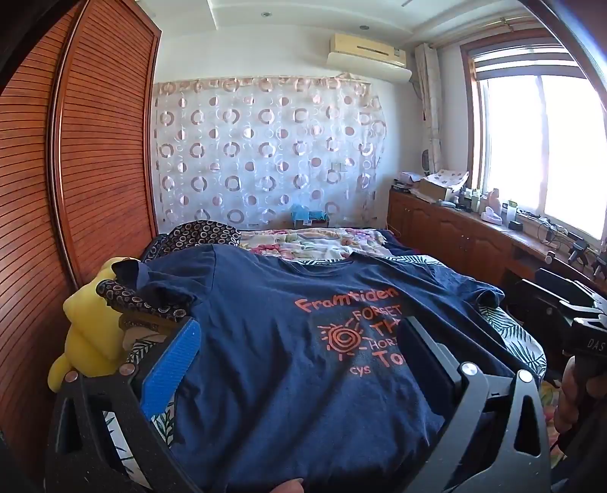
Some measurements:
Please give distance of the point located at 304,243 from the navy T-shirt located at 288,311. -> 1.03 meters
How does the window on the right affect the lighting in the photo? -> Bright daylight comes through the window, leaving its panes overexposed.
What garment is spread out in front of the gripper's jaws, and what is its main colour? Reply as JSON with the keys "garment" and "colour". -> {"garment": "T-shirt", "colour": "navy blue"}
Camera-to-cluttered wooden cabinet located at 455,235 range? -> 1.46 meters
How far into the scene is the point located at 304,243, counting from the camera? -> 1.39 meters
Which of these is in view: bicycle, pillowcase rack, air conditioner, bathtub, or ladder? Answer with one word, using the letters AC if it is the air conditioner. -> AC
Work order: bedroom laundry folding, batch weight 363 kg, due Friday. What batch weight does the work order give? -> 363 kg
